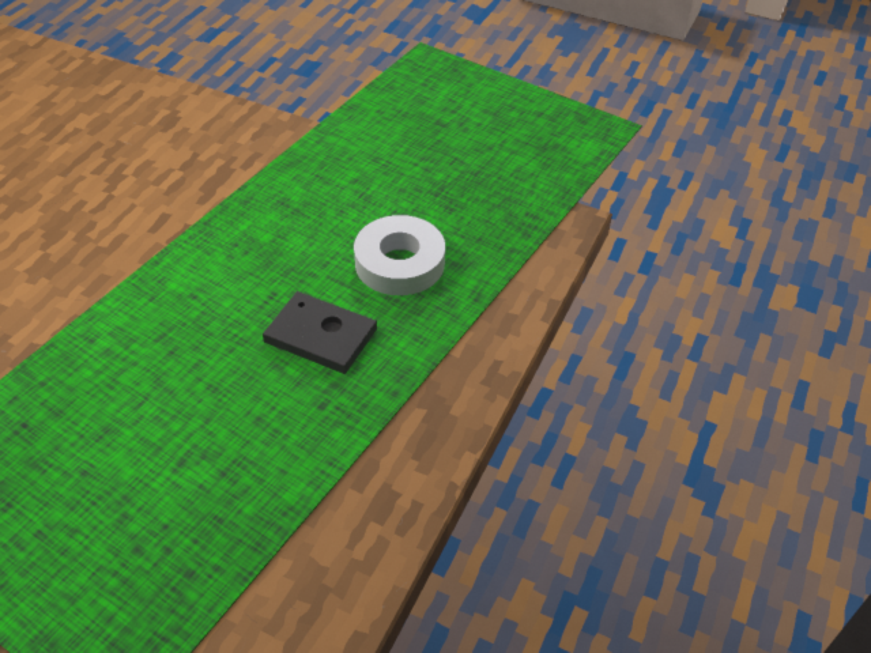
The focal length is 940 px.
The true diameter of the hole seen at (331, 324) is 16 millimeters.
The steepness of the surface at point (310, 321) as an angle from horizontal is 0°.
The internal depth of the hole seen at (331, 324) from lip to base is 7 millimeters.
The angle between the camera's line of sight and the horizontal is 48°.
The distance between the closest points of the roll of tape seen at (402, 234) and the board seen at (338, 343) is 35 millimeters.
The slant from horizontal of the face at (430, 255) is 0°.
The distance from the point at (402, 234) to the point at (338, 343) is 119 millimeters.
